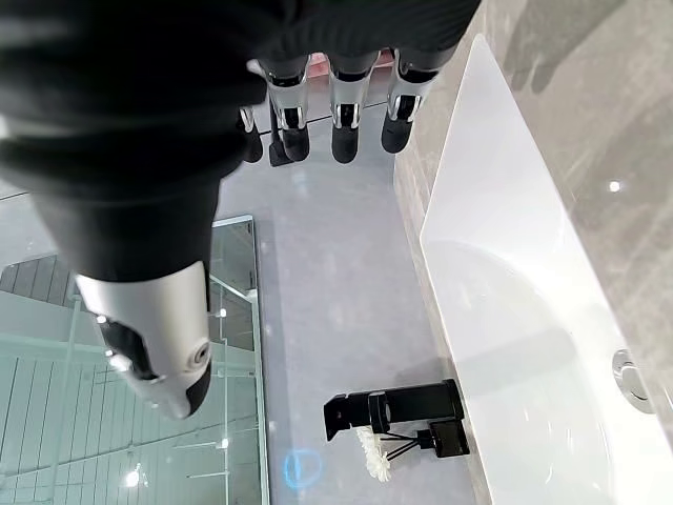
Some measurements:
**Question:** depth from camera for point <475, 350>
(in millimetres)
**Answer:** Estimated at 427 mm.

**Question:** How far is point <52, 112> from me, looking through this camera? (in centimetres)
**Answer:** It's roughly 4.3 cm from the lens.

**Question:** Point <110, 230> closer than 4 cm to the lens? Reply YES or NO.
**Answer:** NO

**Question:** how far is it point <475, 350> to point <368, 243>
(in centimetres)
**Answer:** About 31.4 cm apart.

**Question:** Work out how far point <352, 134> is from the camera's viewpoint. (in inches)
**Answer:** Its depth is about 6.6 in.

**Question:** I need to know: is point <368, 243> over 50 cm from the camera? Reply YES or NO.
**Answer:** YES

